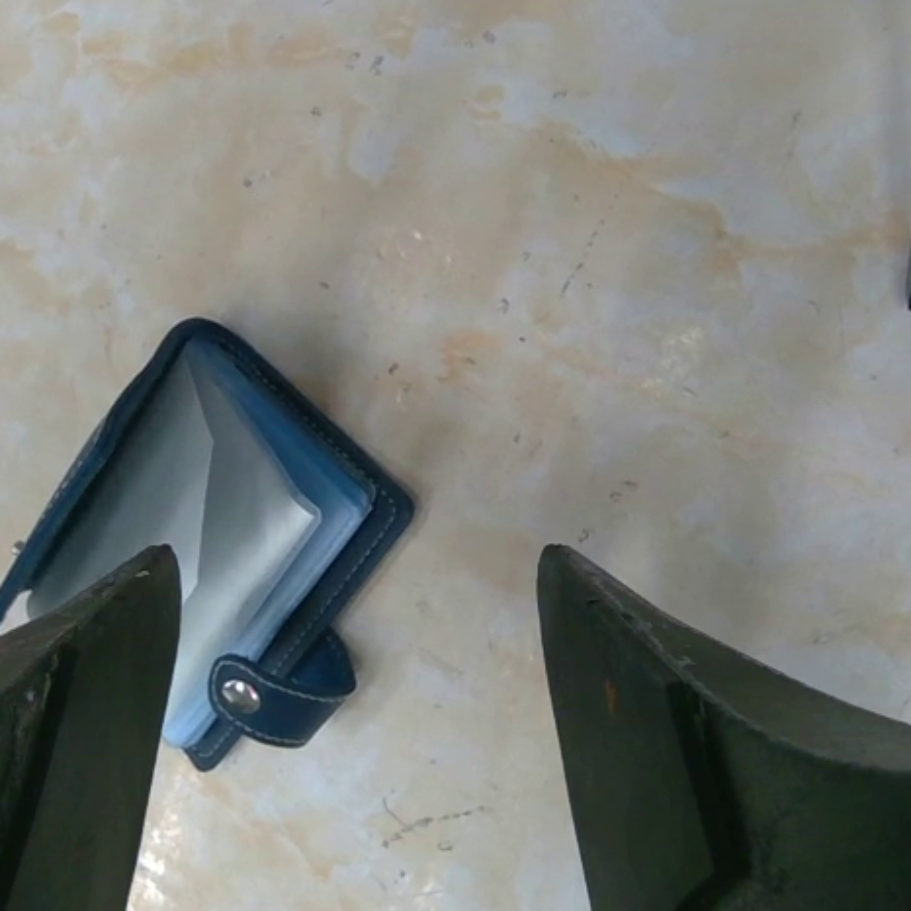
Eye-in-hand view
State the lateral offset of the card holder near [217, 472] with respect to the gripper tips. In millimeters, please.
37 millimetres left, approximately.
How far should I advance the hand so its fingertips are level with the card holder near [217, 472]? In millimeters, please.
The card holder near [217, 472]: 51 millimetres.
